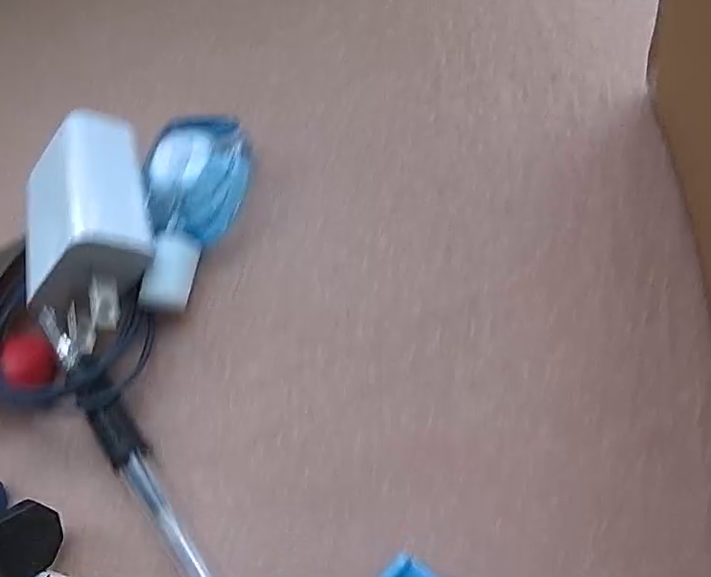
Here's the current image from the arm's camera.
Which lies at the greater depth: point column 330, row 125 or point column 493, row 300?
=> Point column 330, row 125 is more distant.
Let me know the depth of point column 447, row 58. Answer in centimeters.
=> Around 17.0 cm.
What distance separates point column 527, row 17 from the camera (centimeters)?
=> Roughly 17.3 cm.
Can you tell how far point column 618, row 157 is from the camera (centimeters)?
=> Roughly 14.7 cm.
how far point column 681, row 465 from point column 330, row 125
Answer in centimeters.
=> It's about 12.5 cm.
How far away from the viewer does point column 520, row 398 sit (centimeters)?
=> Around 12.7 cm.
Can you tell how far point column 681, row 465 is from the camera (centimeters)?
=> Maybe 11.4 cm.
